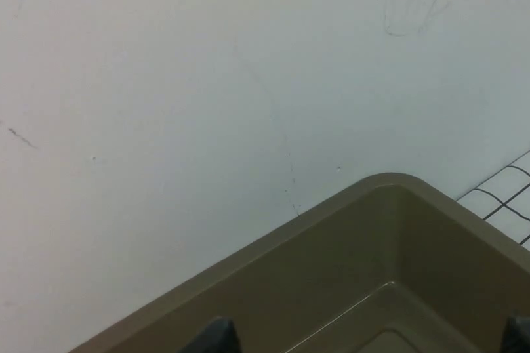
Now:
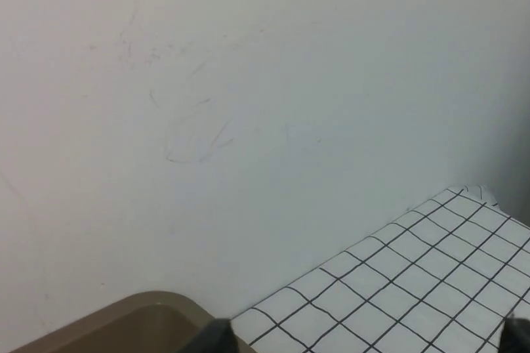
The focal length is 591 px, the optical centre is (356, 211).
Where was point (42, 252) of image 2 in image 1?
[286, 137]
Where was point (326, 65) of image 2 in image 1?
out of view
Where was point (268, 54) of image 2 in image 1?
out of view
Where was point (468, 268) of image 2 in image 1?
out of view
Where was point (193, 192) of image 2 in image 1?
[414, 68]
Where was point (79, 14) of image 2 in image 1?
out of view
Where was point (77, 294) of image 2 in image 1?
[318, 178]
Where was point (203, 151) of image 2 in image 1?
[421, 20]
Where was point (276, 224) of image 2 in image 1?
[497, 98]
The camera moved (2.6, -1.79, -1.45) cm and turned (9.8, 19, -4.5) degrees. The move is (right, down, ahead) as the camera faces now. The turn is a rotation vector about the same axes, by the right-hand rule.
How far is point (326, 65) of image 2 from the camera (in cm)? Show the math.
Same point in image 1: out of view, so can't triangulate
Estimated depth: about 51.1 cm
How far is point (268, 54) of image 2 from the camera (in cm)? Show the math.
Same point in image 1: out of view, so can't triangulate
Estimated depth: about 44.4 cm
